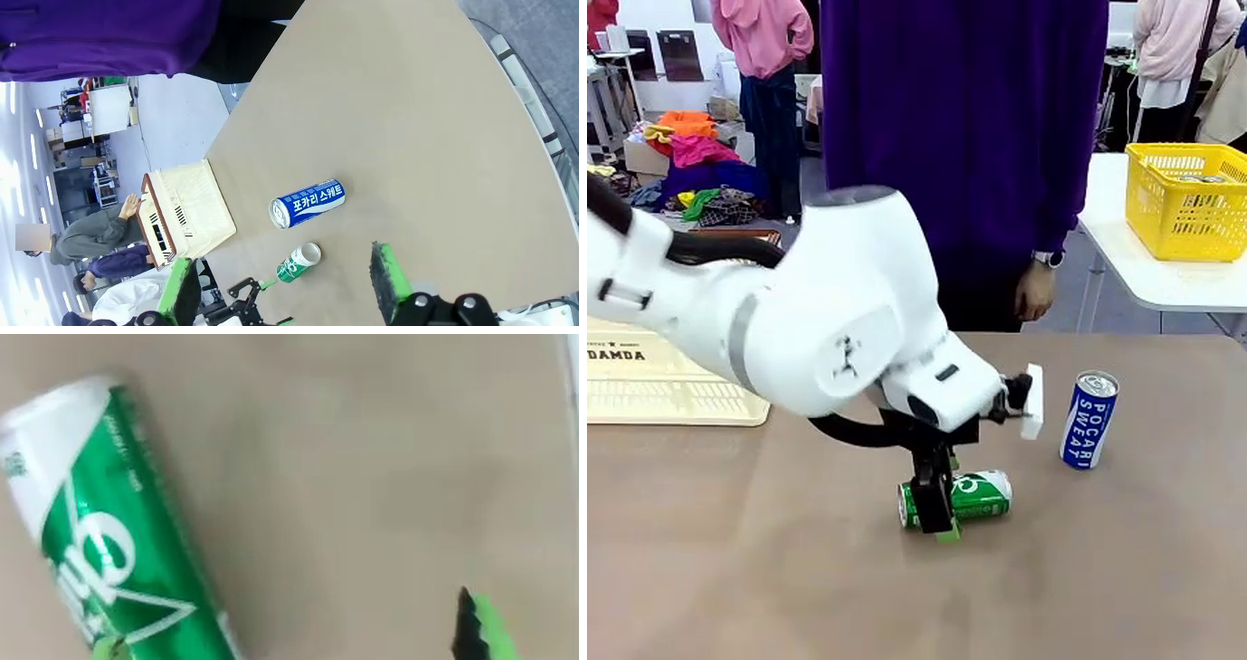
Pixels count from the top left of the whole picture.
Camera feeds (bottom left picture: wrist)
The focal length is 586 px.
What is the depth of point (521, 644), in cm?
23.4
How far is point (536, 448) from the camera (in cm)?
22.2
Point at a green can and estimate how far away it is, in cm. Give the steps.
Location: (128, 567)
Opposite edges: (64, 597), (188, 544)
Size in the image = √((188 - 64)² + (597 - 544)²) = 135 px
Physical size ≈ 4.6 cm
Distance = focal length · physical size / size in the image = 586 · 4.6 / 135 = 20.0 cm
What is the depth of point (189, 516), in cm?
23.1
